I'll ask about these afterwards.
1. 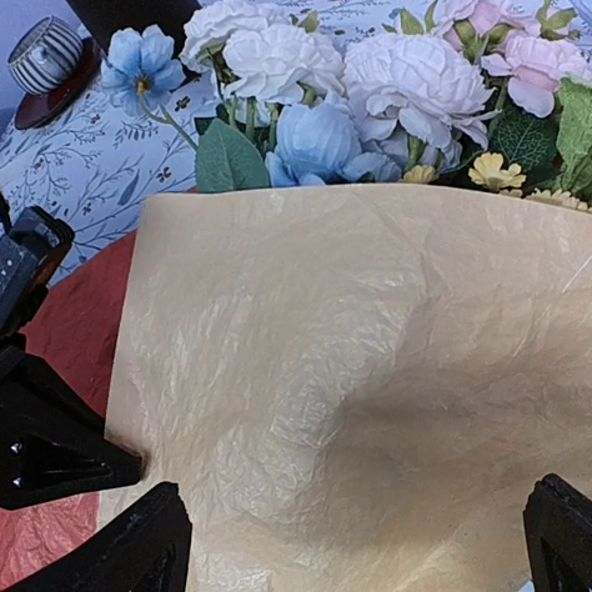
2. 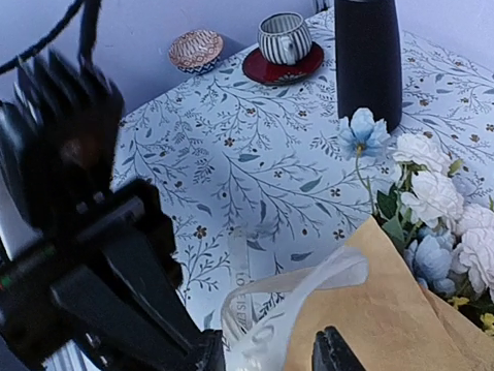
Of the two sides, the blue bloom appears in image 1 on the left.
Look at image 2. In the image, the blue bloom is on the right.
